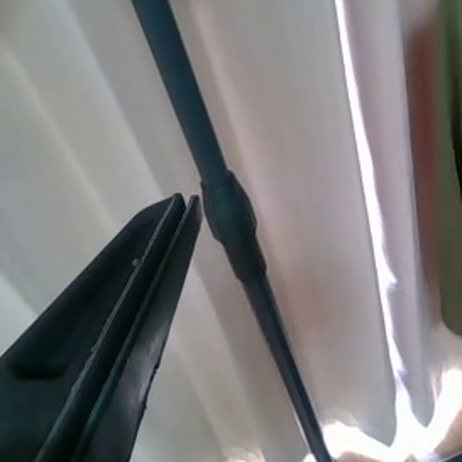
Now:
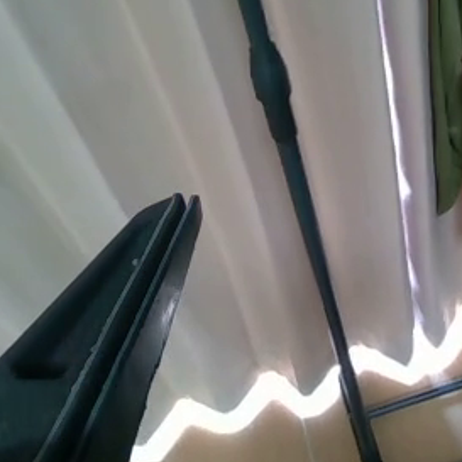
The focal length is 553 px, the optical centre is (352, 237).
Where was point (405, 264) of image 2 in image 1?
[385, 344]
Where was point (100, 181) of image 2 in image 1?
[24, 309]
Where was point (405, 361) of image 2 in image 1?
[389, 441]
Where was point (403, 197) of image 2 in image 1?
[385, 285]
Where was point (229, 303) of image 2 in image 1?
[191, 405]
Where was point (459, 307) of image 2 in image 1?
[444, 375]
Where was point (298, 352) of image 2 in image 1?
[273, 449]
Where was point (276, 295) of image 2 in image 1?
[245, 396]
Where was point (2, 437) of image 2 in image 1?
on the gripper
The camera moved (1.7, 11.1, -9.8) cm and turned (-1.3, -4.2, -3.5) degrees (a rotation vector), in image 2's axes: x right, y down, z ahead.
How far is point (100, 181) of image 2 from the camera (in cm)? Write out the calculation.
Same point in image 1: (24, 309)
Lens distortion: small
Corrected for the turn = (24, 309) rotated by (1.3, 4.2, 3.5) degrees = (74, 276)
Disparity in y = 276 - 181 = 95 px
Pixels from centre = 276 - 237 = 39 px
Depth = (focal length * move down - pixels from centre * move ahead) / disparity = (553 * 11.1 - 39 * (-9.8)) / 95 = (6138.3 - (-382.2)) / 95 = 6520.5 / 95 = 68.6 cm
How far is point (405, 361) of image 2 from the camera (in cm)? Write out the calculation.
Same point in image 1: (389, 441)
Lens distortion: small
Corrected for the turn = (389, 441) rotated by (1.3, 4.2, 3.5) degrees = (417, 431)
Disparity in y = 431 - 361 = 70 px
Pixels from centre = 431 - 237 = 194 px
Depth = (focal length * move down - pixels from centre * move ahead) / disparity = (553 * 11.1 - 194 * (-9.8)) / 70 = (6138.3 - (-1901.2)) / 70 = 8039.5 / 70 = 114.8 cm
